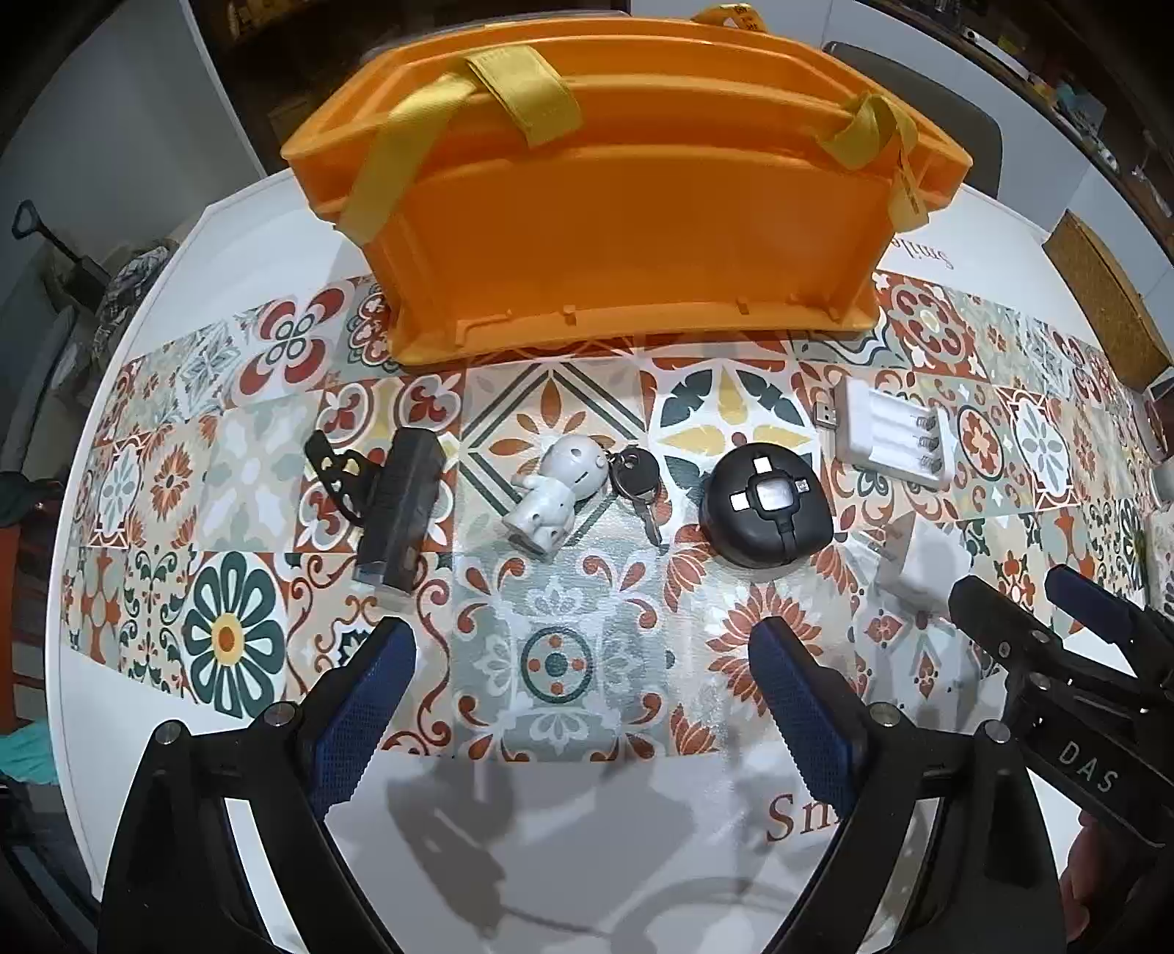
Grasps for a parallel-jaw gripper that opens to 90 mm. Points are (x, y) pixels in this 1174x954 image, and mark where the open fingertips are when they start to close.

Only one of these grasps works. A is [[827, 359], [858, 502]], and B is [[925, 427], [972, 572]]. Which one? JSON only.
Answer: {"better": "A", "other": "finger_hits_object"}

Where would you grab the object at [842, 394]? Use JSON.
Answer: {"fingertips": [[878, 382], [886, 491]]}

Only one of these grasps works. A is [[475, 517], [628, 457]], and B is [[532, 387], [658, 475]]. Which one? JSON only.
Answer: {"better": "A", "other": "slips"}

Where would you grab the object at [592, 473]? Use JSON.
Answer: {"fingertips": [[508, 460], [602, 529]]}

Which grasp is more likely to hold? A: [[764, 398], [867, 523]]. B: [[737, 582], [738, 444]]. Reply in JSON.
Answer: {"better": "B", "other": "misses"}

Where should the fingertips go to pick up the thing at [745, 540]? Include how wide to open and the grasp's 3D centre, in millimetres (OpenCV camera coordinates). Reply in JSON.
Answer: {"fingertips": [[701, 451], [819, 581]], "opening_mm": 81, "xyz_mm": [81, 7, 191]}

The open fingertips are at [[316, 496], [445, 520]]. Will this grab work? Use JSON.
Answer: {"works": true}

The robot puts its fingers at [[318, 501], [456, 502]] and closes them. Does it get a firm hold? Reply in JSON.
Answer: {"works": true}

